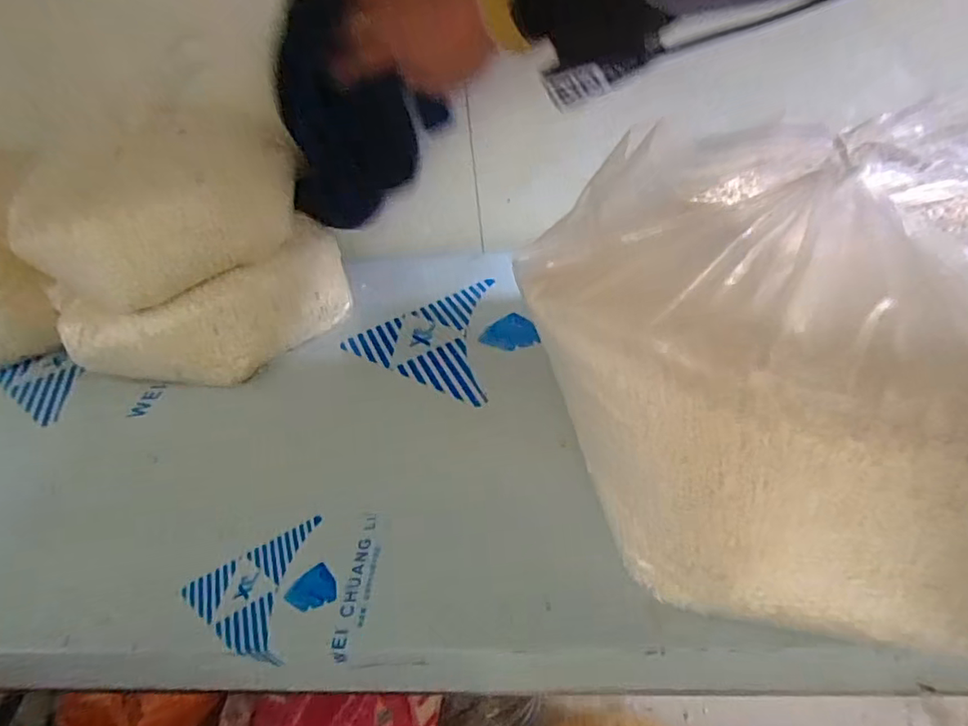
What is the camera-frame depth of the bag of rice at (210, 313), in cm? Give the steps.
Edges: (67, 354), (346, 275)
Real size across the view ≈ 22.1 cm
Apparent size = √((346 − 67)² + (354 − 275)²) = 290 px
Focal length ≈ 580 px
Depth = focal length × real size / apparent size = 580 × 22.1 / 290 = 44.2 cm
